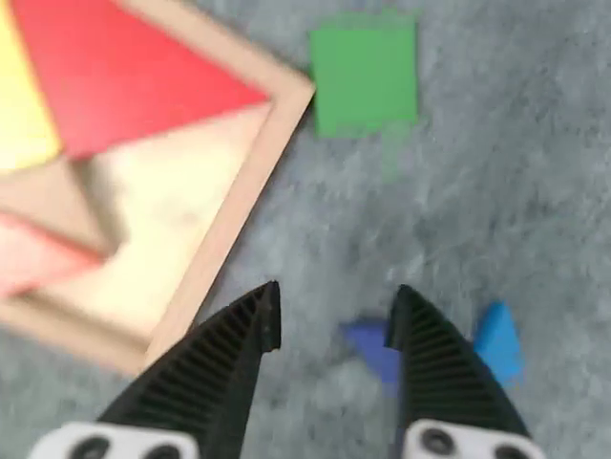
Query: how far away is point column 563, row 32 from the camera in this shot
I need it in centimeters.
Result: around 16.6 cm
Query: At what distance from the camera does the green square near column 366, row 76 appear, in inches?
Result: around 6.0 in
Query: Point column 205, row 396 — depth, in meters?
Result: around 0.087 m
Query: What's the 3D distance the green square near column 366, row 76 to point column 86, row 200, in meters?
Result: around 0.106 m
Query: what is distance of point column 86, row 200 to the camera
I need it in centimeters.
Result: around 15.1 cm
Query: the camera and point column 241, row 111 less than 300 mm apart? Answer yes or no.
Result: yes
